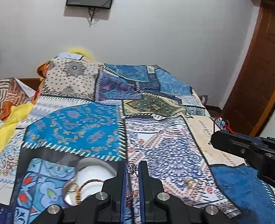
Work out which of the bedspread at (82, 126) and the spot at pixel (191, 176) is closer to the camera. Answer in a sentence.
The spot at pixel (191, 176) is closer.
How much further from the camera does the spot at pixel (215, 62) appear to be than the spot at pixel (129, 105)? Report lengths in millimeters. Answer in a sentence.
It's 1277 mm deeper.
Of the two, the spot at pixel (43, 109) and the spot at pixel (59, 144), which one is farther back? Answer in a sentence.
My answer is the spot at pixel (43, 109).
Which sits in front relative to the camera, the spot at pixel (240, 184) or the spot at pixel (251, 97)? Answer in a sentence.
The spot at pixel (240, 184) is in front.
